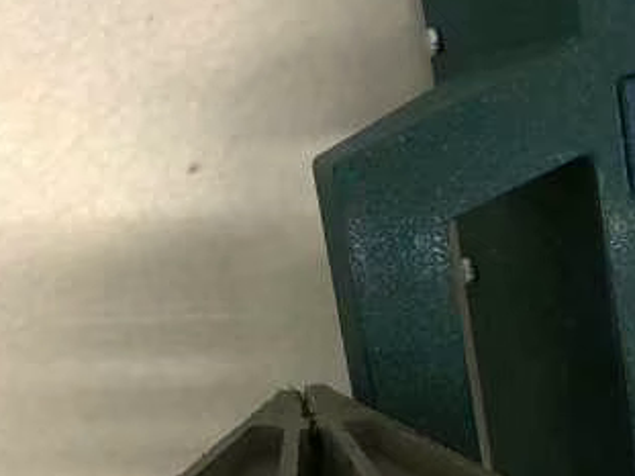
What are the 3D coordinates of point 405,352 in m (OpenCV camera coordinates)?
(0.013, 0.017, 0.133)

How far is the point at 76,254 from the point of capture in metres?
0.222

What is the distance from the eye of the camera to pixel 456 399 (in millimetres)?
136

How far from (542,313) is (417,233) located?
38 mm

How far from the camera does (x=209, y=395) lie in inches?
9.12

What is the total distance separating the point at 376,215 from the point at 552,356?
48 mm

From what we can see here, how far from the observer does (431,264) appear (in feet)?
0.433

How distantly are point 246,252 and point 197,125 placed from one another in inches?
1.36

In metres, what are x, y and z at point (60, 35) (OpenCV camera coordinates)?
(-0.063, -0.050, 0.214)

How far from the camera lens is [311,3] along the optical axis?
22.0 centimetres

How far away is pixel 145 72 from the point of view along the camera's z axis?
8.59 inches

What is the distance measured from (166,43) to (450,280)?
116mm

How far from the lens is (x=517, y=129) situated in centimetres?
13.2

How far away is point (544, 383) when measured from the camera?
6.37 inches

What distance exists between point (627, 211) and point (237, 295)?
0.117 m

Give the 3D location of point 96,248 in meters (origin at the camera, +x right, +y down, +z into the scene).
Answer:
(-0.057, 0.003, 0.223)

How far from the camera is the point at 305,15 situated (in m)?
0.221

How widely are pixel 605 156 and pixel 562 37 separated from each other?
1.9 cm
